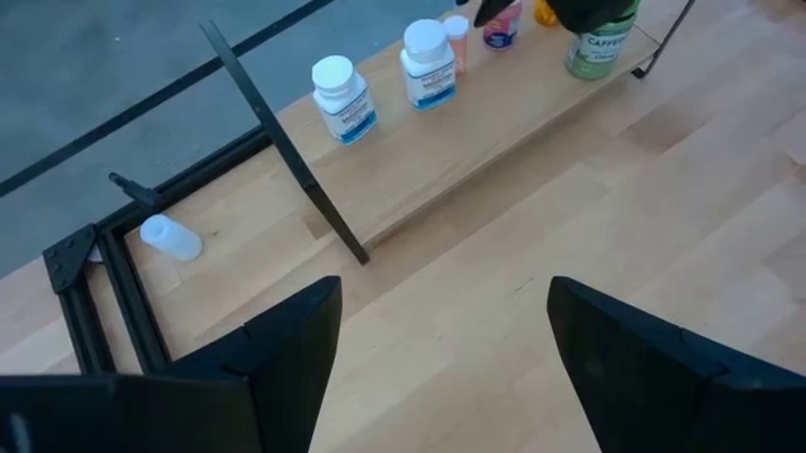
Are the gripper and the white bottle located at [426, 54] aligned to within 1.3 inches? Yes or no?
no

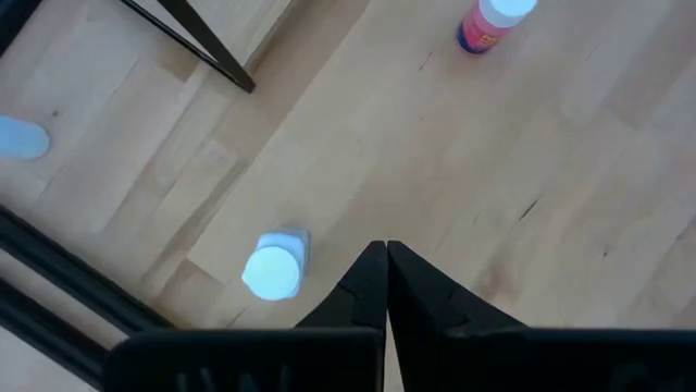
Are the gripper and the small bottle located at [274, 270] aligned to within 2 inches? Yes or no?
no

